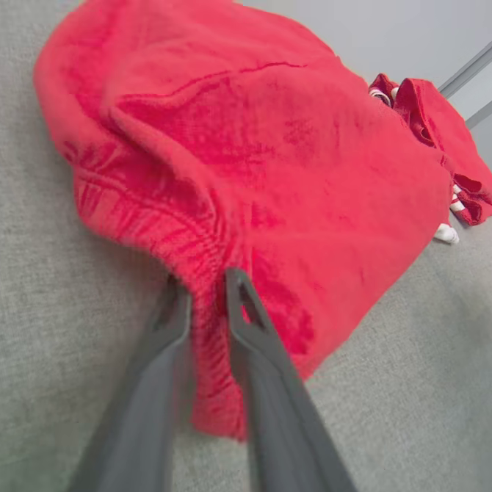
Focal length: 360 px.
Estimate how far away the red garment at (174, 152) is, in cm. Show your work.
Actual span ≈ 17.8 cm
Edge pixels: (52, 34), (355, 326)
Span in pixels = √((355 - 52)² + (326 - 34)²) = 421 px
Distance from the camera = focal length · actual span / span in pixels = 360 · 17.8 / 421 = 15.2 cm
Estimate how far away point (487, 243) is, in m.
0.359
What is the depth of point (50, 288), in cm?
12.1
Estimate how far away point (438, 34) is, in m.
0.870
